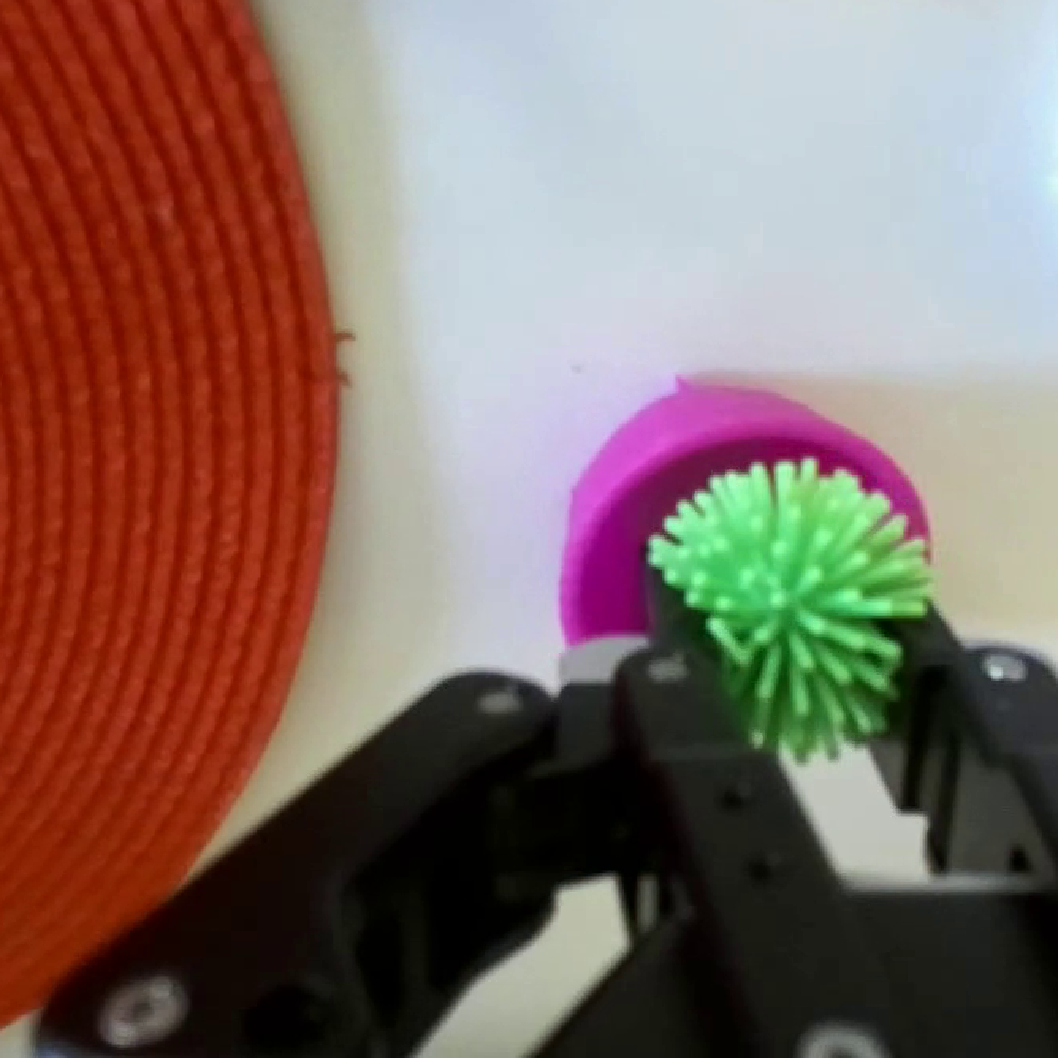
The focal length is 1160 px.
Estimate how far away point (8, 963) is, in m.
0.247
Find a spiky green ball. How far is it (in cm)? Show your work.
Position in the image: (783, 553)
Opposite edges: (739, 472), (886, 725)
Size in pixels = sqrt((886 - 739)^2 + (725 - 472)^2) = 293 px
Actual size ≈ 3.7 cm
Depth = focal length * actual size / size in pixels = 1160 * 3.7 / 293 = 14.6 cm
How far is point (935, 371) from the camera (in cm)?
21.1
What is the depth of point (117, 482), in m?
0.200
